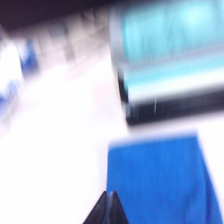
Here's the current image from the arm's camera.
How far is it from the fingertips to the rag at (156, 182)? Estimated at 265 mm.
